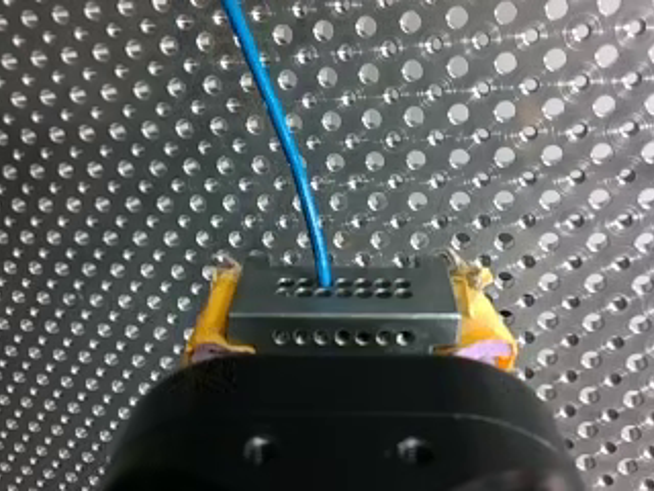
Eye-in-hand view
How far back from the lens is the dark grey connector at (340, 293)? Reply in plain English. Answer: 11.5 cm.
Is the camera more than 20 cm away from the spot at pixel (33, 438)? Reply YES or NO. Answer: YES
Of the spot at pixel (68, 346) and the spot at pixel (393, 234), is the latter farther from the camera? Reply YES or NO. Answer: NO
